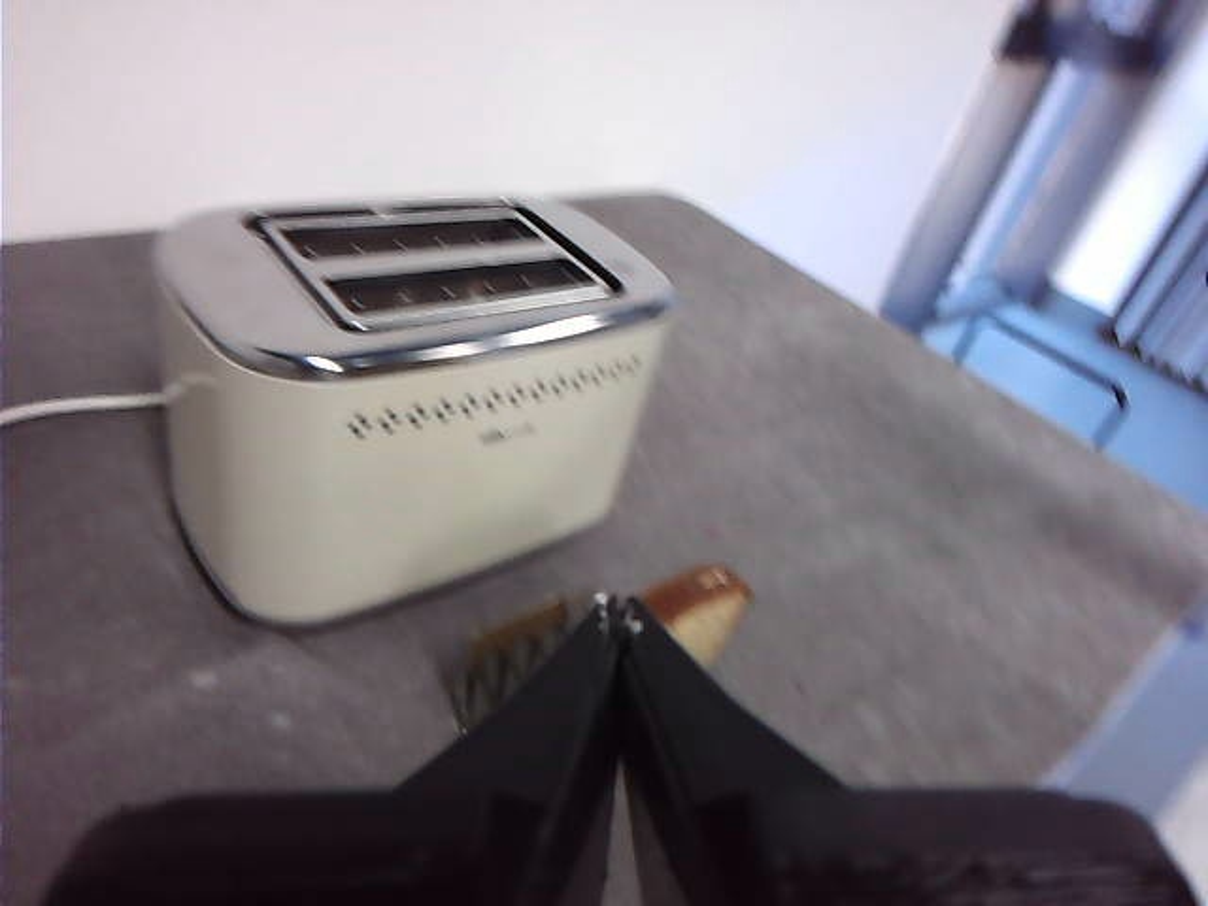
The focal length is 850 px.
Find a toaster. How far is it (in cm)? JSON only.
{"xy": [408, 385], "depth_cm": 37.1}
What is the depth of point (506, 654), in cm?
47.0
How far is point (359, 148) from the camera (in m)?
0.835
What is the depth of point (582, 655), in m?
0.108
